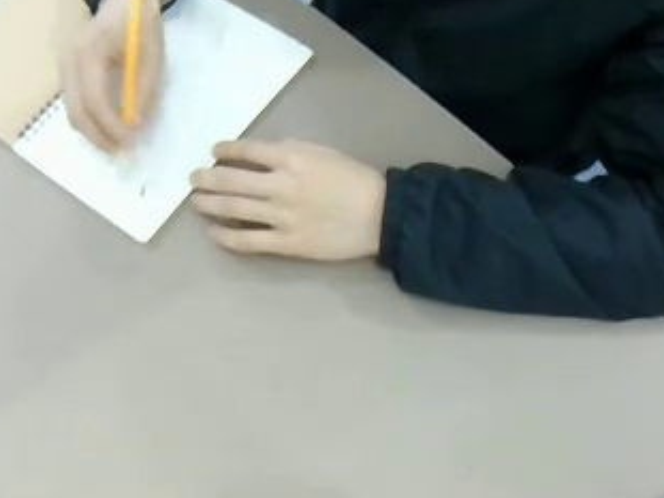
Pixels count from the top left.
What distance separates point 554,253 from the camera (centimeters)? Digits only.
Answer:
51.3
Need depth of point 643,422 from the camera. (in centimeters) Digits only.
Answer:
52.3
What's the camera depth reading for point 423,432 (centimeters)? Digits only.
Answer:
51.4
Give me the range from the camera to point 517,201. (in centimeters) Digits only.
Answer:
51.9
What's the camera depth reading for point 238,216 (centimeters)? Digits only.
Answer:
53.6
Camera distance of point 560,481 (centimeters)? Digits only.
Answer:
50.4
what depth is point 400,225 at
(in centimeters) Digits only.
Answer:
51.8
